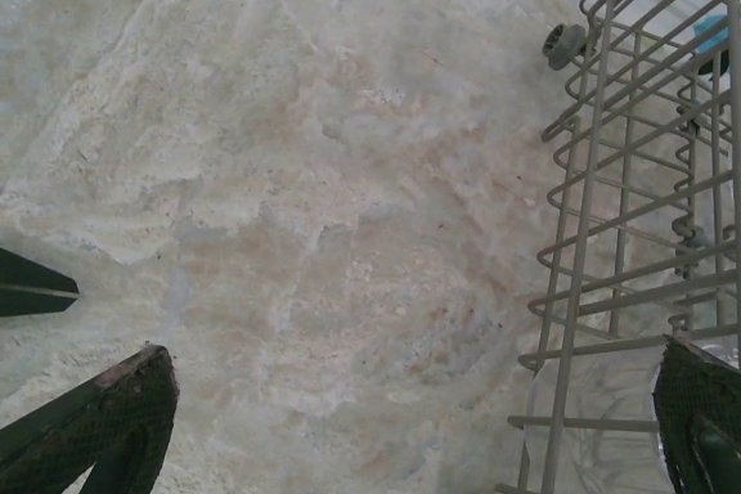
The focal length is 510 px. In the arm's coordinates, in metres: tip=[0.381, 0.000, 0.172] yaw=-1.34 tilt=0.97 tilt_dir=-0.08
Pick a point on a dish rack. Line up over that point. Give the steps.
Dish rack: pixel (659, 237)
Going straight down, the gripper lands at: (270, 404)
Gap right in the image ≈ 0.244 m
Gap up in the image ≈ 0.108 m
Image right, in the arm's axes = (cos(yaw), sin(yaw)) = (cos(-1.34), sin(-1.34)) = (0.229, -0.973)
Image up, in the arm's axes = (-sin(yaw), cos(yaw)) = (0.973, 0.229)
Move = gap right * image right + gap up * image up = 0.244 * (0.229, -0.973) + 0.108 * (0.973, 0.229) = (0.161, -0.213) m
Goal = tip + move = (0.381, 0.000) + (0.161, -0.213) = (0.542, -0.213) m
Distance to move = sqrt(0.161^2 + (-0.213)^2) = 0.267 m
Already lined up (within 0.02 m)? 0.267 >= 0.02, so no
